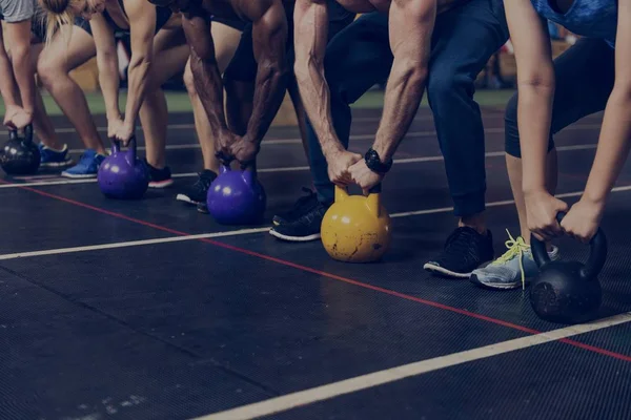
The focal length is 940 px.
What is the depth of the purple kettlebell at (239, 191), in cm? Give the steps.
Edge pixels: (206, 198), (265, 198)
Physical size ≈ 24.5 cm
Size in the image = 265 − 206 = 59 px
Distance = focal length × physical size ÷ size in the image = 940 × 24.5 ÷ 59 = 390.3 cm
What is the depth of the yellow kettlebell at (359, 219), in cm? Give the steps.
Edge pixels: (341, 187), (341, 261)
Physical size ≈ 25.4 cm
Size in the image = 261 − 187 = 74 px
Distance = focal length × physical size ÷ size in the image = 940 × 25.4 ÷ 74 = 322.6 cm
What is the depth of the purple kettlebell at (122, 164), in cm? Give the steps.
Edge pixels: (134, 136), (133, 199)
Physical size ≈ 30.2 cm
Size in the image = √((134 − 133)² + (199 − 136)²) = 63 px
Distance = focal length × physical size ÷ size in the image = 940 × 30.2 ÷ 63 = 450.6 cm
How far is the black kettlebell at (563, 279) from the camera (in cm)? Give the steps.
Edge pixels: (597, 231), (597, 316)
Physical size ≈ 22.9 cm
Size in the image = 316 − 231 = 85 px
Distance = focal length × physical size ÷ size in the image = 940 × 22.9 ÷ 85 = 253.2 cm
